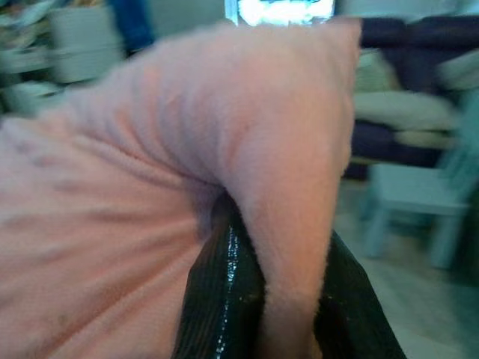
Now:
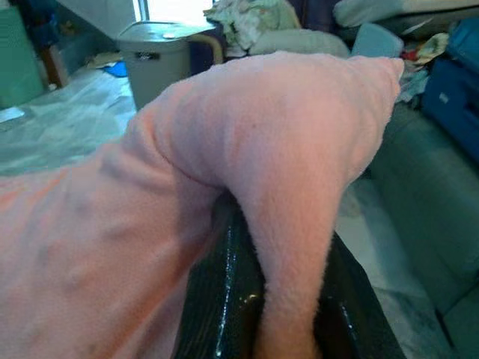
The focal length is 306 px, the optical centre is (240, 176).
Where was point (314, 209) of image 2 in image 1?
moved
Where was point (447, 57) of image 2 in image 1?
out of view
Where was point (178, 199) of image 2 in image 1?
moved
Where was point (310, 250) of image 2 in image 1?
moved
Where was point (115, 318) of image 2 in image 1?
moved
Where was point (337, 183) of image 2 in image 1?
moved
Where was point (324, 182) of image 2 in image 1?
moved
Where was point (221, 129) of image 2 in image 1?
moved
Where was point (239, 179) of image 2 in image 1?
moved
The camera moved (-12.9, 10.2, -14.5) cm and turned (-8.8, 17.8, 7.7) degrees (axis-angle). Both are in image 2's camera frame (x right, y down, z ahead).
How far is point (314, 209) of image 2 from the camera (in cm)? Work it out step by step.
Same point in image 1: it moved, so can't triangulate
Estimated depth ≈ 6.2 cm
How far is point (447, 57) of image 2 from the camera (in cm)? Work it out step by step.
Same point in image 1: out of view, so can't triangulate
Estimated depth ≈ 100.9 cm
